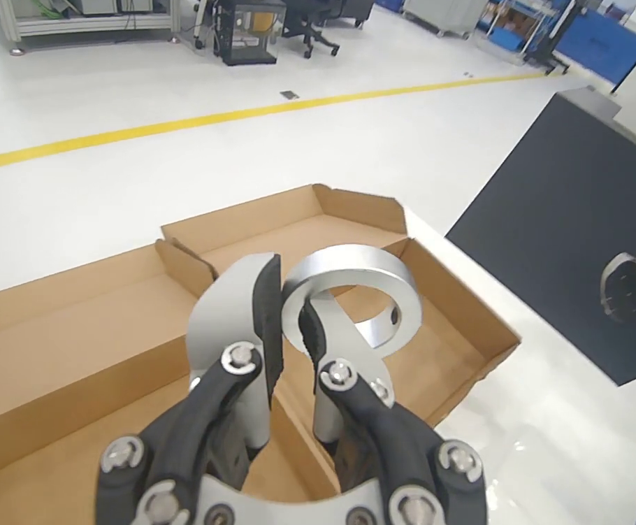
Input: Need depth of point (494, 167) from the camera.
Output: ~289.2cm
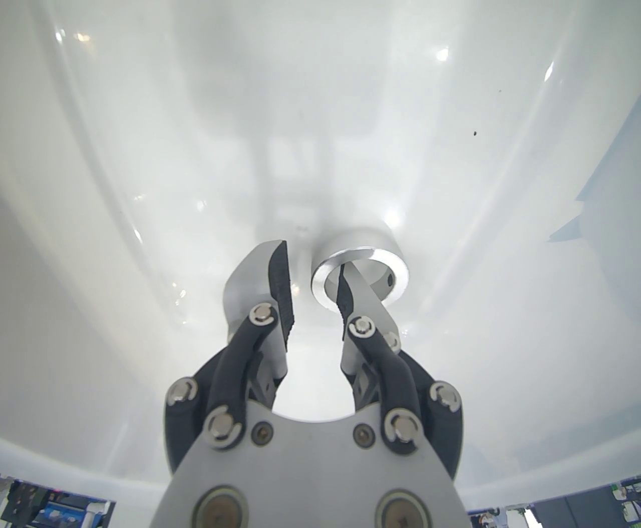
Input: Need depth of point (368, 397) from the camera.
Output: ~7.5cm
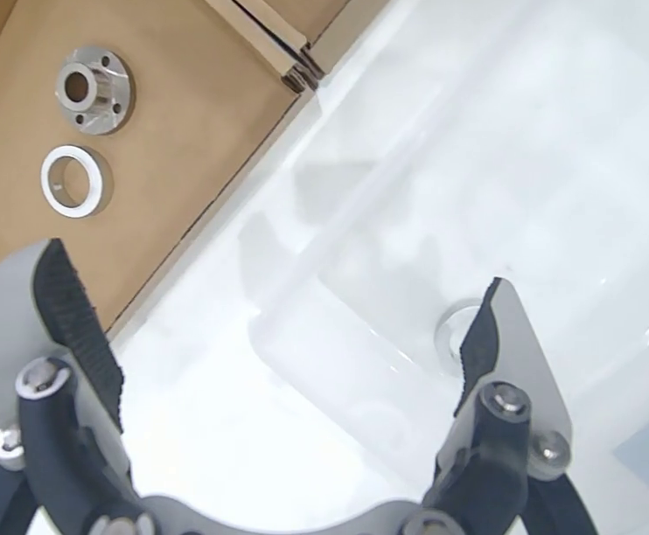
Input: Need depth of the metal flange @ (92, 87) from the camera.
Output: ~23.7cm
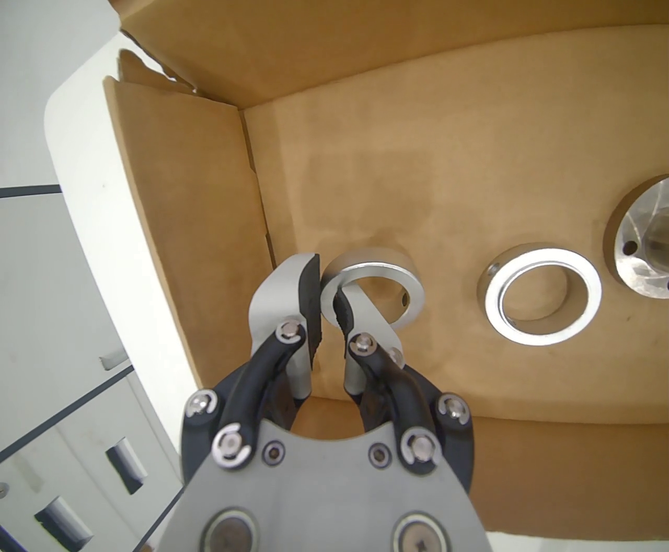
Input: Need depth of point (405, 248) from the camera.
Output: ~13.5cm
